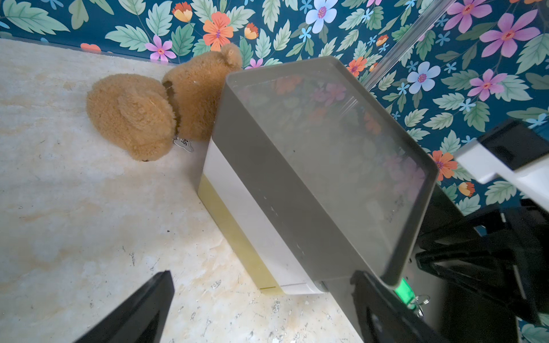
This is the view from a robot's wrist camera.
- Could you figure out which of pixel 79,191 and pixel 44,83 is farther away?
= pixel 44,83
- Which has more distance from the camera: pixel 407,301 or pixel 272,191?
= pixel 407,301
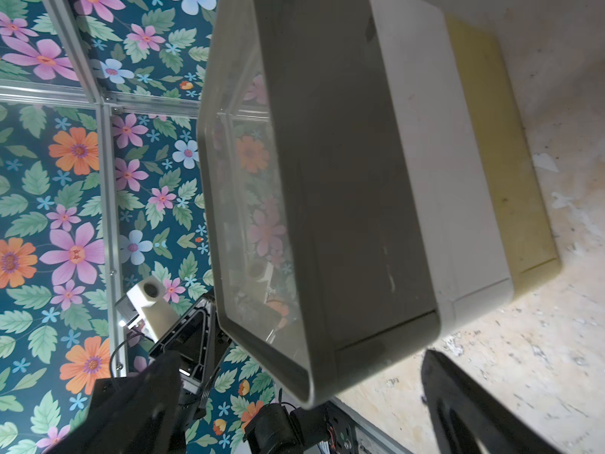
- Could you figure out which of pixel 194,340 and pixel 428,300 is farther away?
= pixel 194,340
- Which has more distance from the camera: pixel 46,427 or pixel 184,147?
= pixel 184,147
